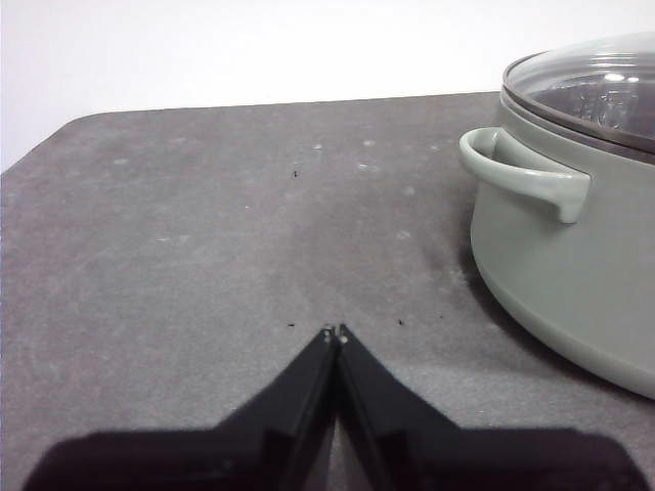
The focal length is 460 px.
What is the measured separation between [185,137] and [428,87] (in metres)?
0.40

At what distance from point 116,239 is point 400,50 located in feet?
1.75

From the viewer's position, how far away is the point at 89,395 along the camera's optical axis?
273mm

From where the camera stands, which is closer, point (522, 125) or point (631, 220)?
point (631, 220)

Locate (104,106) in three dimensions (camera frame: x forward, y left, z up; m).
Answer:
(0.753, 0.371, 0.225)

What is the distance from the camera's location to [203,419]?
256mm

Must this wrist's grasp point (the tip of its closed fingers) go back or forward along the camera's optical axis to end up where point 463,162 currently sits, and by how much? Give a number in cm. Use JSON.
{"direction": "forward", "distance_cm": 11.6}

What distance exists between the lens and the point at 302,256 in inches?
15.20

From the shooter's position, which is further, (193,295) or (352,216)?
(352,216)

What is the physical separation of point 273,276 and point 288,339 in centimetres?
7.1

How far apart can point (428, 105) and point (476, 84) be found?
0.391 feet

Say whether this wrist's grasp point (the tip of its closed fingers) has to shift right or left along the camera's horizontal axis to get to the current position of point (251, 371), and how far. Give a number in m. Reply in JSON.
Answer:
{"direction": "left", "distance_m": 0.051}

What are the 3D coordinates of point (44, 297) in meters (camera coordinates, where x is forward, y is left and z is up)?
(0.352, 0.219, -0.038)

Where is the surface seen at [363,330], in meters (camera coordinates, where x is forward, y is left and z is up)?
(0.310, -0.019, -0.057)

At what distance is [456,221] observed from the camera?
16.73 inches

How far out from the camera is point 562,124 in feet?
0.75

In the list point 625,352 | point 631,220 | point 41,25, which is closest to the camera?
point 631,220

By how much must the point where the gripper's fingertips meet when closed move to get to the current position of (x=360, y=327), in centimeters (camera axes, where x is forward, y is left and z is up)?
(18.0, -1.7, -2.8)

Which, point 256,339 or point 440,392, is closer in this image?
point 440,392

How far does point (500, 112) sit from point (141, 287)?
28.1 cm

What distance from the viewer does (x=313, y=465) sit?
95 mm

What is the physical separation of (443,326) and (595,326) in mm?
93

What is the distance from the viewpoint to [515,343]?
0.971ft

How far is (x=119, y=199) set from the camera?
0.49m

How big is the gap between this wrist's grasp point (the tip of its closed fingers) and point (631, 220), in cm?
16.0

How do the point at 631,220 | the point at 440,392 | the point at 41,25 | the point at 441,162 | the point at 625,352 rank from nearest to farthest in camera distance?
the point at 631,220 < the point at 625,352 < the point at 440,392 < the point at 441,162 < the point at 41,25

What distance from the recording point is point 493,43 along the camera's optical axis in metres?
0.74
